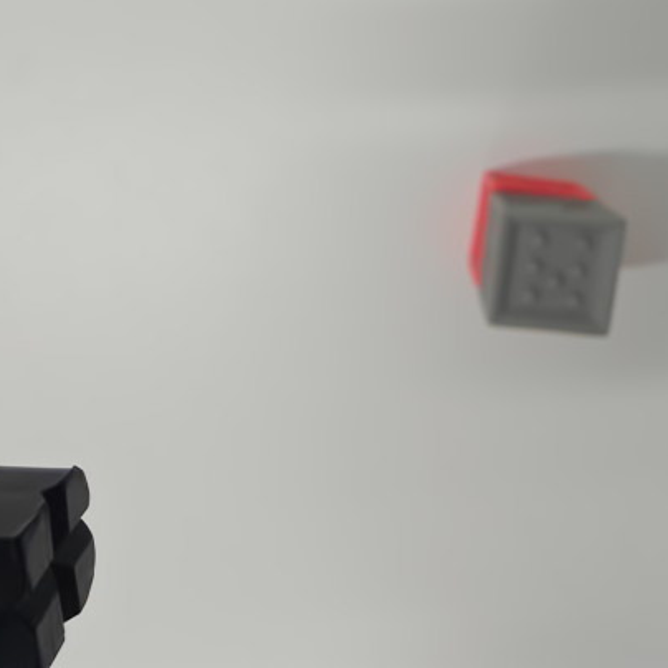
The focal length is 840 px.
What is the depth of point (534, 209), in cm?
37.3
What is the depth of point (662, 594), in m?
0.524
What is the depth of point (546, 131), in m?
0.460
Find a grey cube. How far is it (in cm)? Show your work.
Pixel: (553, 250)
Edge pixels: (485, 256), (618, 269)
Size in pixels = sqrt((618 - 485)**2 + (269 - 256)**2) = 134 px
Real size ~ 6.0 cm
Distance = focal length * real size / size in pixels = 840 * 6.0 / 134 = 37.6 cm
